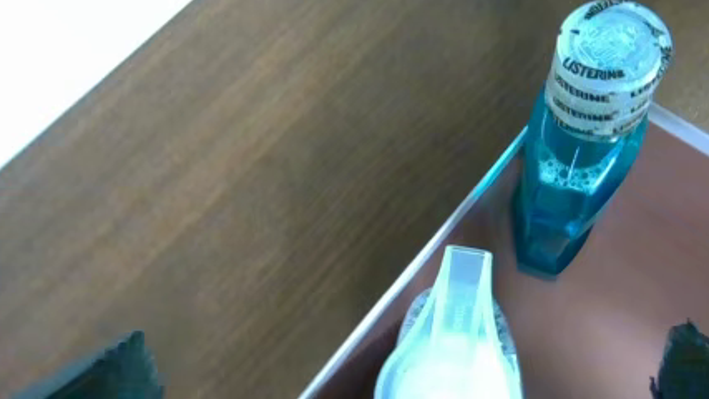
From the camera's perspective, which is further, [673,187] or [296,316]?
[296,316]

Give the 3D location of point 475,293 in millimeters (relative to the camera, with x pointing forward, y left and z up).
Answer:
(137, -31, -24)

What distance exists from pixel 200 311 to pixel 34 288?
0.397 ft

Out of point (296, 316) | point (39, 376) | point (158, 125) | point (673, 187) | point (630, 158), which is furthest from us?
point (158, 125)

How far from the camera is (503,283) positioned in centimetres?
29.9

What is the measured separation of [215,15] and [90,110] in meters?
0.115

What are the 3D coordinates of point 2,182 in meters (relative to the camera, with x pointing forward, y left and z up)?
(0.413, 0.251, 0.013)

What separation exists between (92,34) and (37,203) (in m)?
0.124

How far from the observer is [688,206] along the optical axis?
256mm

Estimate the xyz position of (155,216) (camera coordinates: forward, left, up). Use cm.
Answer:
(37.1, 13.0, -1.1)

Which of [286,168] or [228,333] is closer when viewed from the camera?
[228,333]

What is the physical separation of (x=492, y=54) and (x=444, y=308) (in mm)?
253

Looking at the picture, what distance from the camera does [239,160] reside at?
369 millimetres

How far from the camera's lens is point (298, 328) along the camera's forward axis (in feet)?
1.058

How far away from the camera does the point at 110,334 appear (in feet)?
1.153

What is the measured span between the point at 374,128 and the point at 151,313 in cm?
17.9

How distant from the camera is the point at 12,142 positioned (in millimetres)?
412

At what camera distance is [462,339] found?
5.29 inches

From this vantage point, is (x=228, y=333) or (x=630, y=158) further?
(x=228, y=333)

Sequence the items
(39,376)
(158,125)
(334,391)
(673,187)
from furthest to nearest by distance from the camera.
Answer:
(158,125), (39,376), (673,187), (334,391)

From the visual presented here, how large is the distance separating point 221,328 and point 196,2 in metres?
0.251

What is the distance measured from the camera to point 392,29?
1.225ft

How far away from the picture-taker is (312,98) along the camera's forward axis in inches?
14.61
